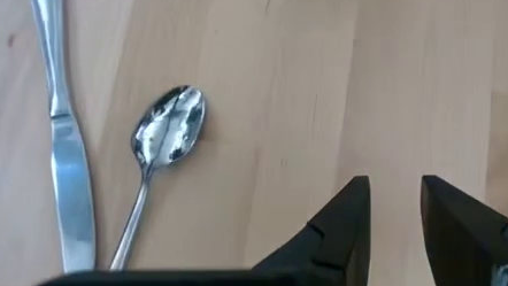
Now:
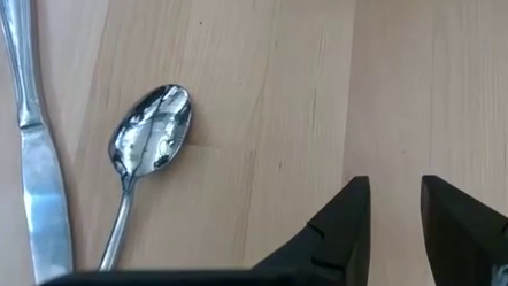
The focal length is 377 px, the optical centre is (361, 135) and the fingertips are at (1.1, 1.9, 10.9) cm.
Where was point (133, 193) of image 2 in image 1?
[151, 182]
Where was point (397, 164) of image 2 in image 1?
[386, 166]
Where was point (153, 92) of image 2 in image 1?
[170, 91]
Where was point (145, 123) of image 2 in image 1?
[163, 119]
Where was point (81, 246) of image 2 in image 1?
[102, 226]
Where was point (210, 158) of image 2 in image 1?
[220, 153]
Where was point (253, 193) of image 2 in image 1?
[257, 186]
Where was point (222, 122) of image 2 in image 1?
[232, 121]
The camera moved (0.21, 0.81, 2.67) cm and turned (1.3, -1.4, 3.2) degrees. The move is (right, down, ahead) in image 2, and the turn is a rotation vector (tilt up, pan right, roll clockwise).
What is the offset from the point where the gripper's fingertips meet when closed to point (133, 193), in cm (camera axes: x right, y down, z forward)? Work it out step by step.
Same point in image 1: (151, 182)
Lens distortion: small
With the camera's turn undone = (151, 182) rotated by (-1.3, 1.4, -3.2) degrees = (165, 201)
Parallax in x = 165 − 133 = 32 px
Pixels from centre = 165 − 361 = -196 px
Depth = (focal length × move right − pixels from centre × move ahead) ÷ parallax = (377 × 0.21 − (-196) × 2.67) ÷ 32 = (79.17 − (-523.32)) ÷ 32 = 602.49 ÷ 32 = 18.8 cm
Right of the camera = (x − centre x) × depth ÷ focal length = (133 − 361) × 18.8 ÷ 377 = -11.4 cm
Down from the camera = (y − centre y) × depth ÷ focal length = (193 − 135) × 18.8 ÷ 377 = 2.9 cm
From the fingertips = (right, down, depth) − fingertips = (-11.4, 2.9, 18.8) − (1.1, 1.9, 10.9) = (-12.5, 1.0, 7.9) cm
Between the fingers? no
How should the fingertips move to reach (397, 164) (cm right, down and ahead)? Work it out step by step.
Same point in image 1: (386, 166)
Lens distortion: small
With the camera's turn undone = (386, 166) rotated by (-1.3, 1.4, -3.2) degrees = (397, 173)
Parallax in y = 173 − 164 = 9 px, too small to triangulate
Depth by eye ≈ 20.2 cm
Right of the camera = (x − centre x) × depth ÷ focal length = (397 − 361) × 20.2 ÷ 377 = 1.9 cm
Down from the camera = (y − centre y) × depth ÷ focal length = (164 − 135) × 20.2 ÷ 377 = 1.6 cm
From the fingertips = (right, down, depth) − fingertips = (1.9, 1.6, 20.2) − (1.1, 1.9, 10.9) = (0.8, -0.3, 9.3) cm
Between the fingers? no
